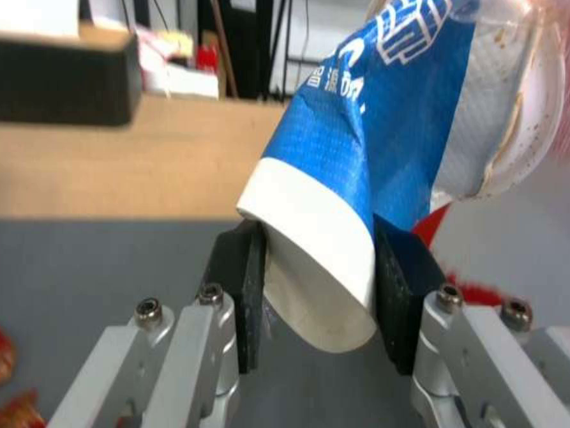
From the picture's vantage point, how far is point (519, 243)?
162 millimetres

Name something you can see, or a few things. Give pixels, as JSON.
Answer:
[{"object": "cup", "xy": [376, 116]}]

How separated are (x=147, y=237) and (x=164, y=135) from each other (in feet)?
0.53

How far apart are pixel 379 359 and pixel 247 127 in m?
0.32

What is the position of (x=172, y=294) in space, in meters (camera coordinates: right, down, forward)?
(-0.090, 0.048, 0.246)

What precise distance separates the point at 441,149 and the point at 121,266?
0.799 ft

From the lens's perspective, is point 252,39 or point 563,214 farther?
point 252,39

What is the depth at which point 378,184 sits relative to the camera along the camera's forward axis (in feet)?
0.43

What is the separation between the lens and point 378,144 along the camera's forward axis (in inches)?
4.89

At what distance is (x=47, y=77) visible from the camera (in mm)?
358

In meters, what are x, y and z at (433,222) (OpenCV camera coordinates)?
(0.112, 0.005, 0.233)

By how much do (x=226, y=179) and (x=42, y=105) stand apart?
0.761ft

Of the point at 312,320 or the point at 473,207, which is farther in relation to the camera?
the point at 473,207

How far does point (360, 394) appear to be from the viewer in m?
0.21

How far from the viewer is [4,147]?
1.123 feet

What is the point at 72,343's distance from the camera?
20.8 cm

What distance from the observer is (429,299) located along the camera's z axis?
90mm

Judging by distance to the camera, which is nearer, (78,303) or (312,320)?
(312,320)
